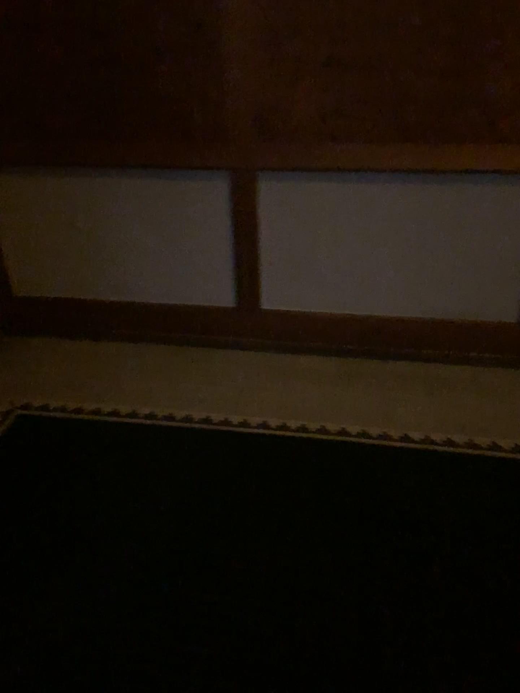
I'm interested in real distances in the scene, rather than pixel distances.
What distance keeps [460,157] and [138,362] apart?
167 centimetres

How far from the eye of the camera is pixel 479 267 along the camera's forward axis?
2.46 m

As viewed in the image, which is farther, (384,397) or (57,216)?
(57,216)

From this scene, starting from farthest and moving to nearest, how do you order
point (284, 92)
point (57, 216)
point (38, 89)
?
point (57, 216), point (38, 89), point (284, 92)

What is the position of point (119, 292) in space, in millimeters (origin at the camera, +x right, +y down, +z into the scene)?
(-690, -230, 2861)

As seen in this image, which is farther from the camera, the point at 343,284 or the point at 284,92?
the point at 343,284

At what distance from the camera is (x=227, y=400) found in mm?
2477

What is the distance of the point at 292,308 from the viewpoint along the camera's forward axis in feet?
8.95

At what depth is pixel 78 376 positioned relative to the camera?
2.67 meters

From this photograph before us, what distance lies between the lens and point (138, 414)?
241 centimetres

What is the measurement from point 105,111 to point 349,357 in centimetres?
152

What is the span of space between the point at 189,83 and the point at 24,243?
1155 millimetres

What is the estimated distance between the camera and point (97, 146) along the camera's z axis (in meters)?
2.48

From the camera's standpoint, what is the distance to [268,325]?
2.78 meters

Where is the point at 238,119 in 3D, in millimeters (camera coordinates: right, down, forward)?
(-82, -881, 2318)

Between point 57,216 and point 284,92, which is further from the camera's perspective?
point 57,216

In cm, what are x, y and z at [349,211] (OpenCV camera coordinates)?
(38, -54, 245)

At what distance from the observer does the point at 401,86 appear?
84.8 inches

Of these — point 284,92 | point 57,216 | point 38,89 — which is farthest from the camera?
point 57,216

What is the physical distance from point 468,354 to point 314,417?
2.70 ft

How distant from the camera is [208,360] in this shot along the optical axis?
9.10 feet

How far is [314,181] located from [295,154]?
0.14 meters

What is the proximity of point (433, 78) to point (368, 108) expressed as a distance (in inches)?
9.8
